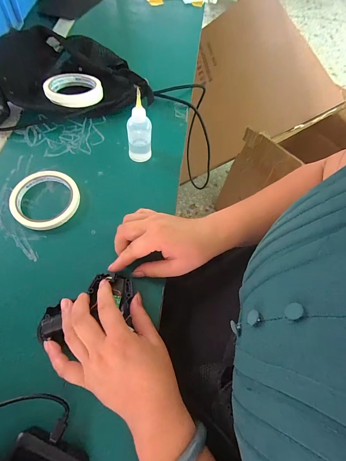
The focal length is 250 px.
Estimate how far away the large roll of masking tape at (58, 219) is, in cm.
36.3
